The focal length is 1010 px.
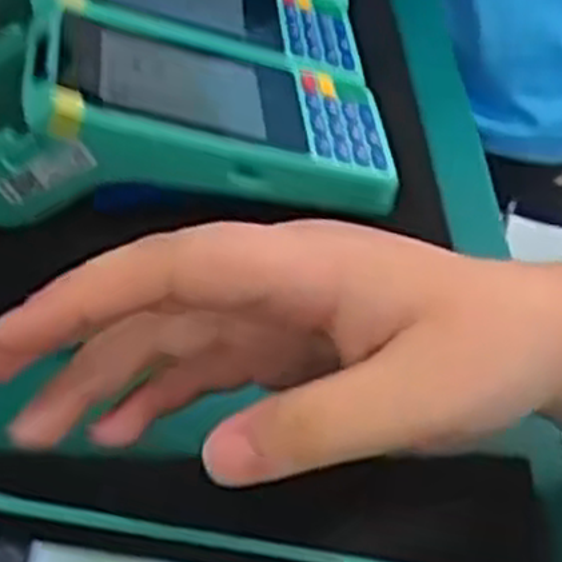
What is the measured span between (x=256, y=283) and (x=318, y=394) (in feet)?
0.098

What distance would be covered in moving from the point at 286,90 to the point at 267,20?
2.23 inches

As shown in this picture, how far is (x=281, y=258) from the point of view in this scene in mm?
235

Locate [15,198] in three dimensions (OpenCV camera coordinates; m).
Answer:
(-0.102, -0.031, 0.398)

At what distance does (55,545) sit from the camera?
0.811 ft

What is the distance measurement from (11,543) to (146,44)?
0.254 meters

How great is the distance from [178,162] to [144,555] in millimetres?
185

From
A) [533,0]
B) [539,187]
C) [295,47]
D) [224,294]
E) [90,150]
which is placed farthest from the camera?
[539,187]

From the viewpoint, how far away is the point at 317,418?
23.8 centimetres

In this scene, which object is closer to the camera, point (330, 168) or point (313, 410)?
point (313, 410)

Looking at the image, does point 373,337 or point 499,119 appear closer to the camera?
point 373,337

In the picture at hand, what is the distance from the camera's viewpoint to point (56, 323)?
0.231 metres

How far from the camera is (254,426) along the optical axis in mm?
239

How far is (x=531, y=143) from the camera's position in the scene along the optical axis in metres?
0.876

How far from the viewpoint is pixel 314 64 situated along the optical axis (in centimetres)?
46.7

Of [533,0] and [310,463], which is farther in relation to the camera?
[533,0]

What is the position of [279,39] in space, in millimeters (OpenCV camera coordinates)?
(0, -110, 475)

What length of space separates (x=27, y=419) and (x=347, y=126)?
0.726ft

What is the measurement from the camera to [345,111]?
1.457ft

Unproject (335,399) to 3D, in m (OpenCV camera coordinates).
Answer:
(0.013, 0.028, 0.238)

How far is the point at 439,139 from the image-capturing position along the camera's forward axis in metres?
0.865

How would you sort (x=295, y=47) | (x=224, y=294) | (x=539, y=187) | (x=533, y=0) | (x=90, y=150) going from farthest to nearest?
(x=539, y=187) > (x=533, y=0) > (x=295, y=47) > (x=90, y=150) > (x=224, y=294)

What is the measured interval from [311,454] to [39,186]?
20.2 centimetres
